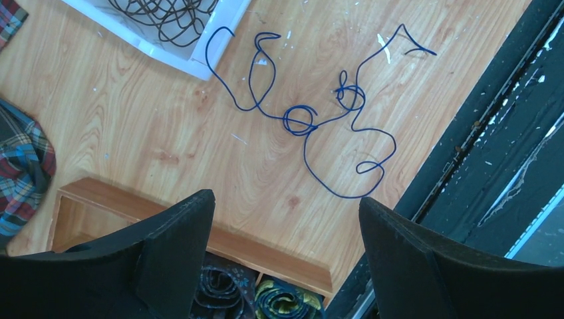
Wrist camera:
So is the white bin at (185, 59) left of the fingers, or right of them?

Left

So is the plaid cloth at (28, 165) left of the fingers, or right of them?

Left

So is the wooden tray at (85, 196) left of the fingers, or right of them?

Left

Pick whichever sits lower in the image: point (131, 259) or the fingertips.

Point (131, 259)

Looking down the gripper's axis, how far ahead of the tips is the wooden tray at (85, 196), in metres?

0.098 m

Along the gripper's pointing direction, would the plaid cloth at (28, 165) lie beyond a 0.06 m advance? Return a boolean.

True

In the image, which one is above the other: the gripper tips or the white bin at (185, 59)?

The white bin at (185, 59)

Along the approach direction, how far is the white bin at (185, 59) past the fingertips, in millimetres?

176 mm

